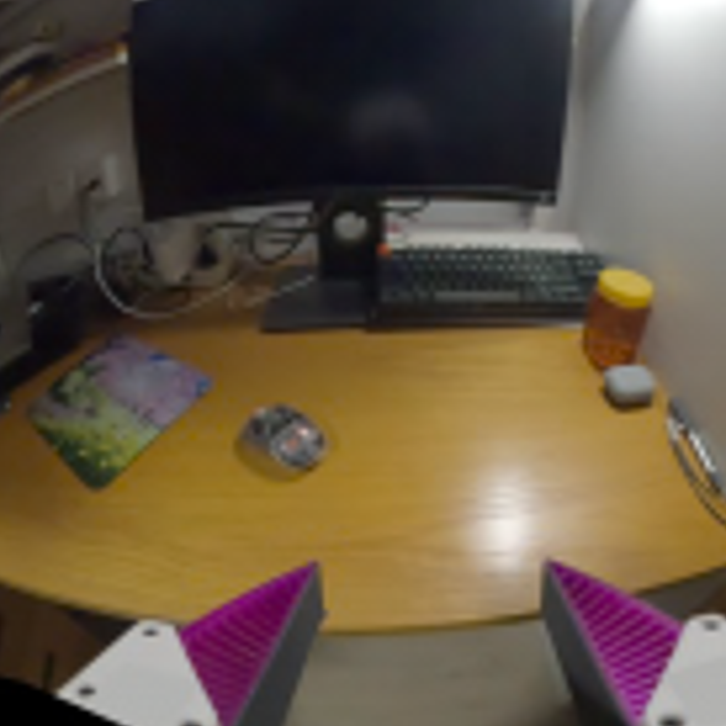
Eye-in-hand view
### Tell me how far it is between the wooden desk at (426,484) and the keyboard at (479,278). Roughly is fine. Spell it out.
three hundred thirty millimetres

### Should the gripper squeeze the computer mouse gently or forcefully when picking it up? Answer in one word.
Gently

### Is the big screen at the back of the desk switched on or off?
It looks switched off

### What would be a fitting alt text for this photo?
A robot gripper faces a wooden desk with a monitor, keyboard, mouse, colourful mat and a yellow-topped container.

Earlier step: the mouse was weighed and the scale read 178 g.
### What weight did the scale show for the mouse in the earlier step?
The scale showed 178 g for the mouse.

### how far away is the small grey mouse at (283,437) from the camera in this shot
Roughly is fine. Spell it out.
four hundred sixty-seven millimetres

